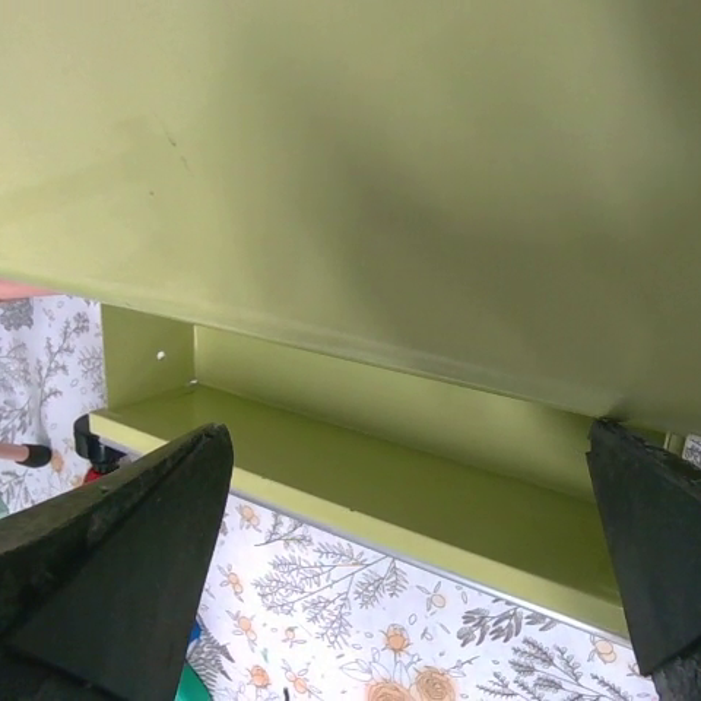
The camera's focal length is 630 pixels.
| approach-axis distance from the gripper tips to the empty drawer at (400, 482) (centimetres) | 3.9 |
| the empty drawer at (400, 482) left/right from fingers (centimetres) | left by 0.4 |
